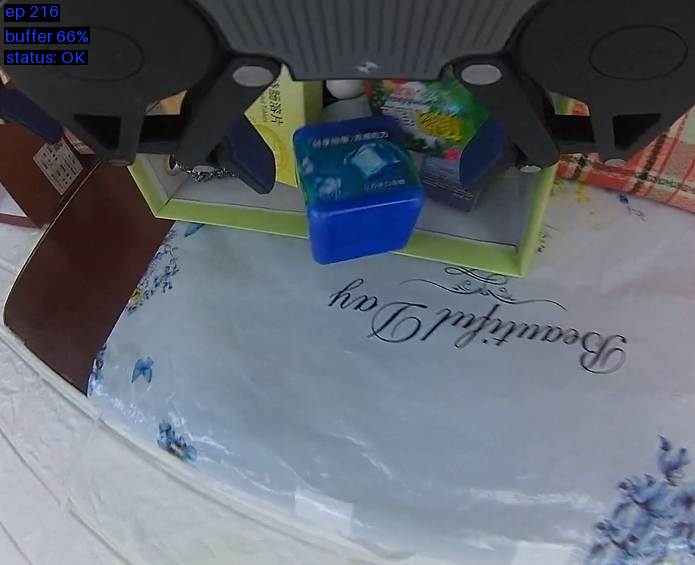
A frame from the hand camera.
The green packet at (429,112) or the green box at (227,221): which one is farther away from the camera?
The green box.
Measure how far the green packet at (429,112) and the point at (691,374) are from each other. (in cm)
20.7 cm.
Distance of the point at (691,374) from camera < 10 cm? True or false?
False.
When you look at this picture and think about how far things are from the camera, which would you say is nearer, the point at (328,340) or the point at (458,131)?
The point at (458,131).
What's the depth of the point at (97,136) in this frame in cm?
7.7 cm.
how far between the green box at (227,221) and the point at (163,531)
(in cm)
21.2 cm.
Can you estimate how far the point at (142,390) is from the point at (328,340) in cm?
12.3 cm.
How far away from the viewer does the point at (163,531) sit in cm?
17.9 cm.
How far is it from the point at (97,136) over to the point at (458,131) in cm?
15.7 cm.
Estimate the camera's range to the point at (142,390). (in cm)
21.0 cm.
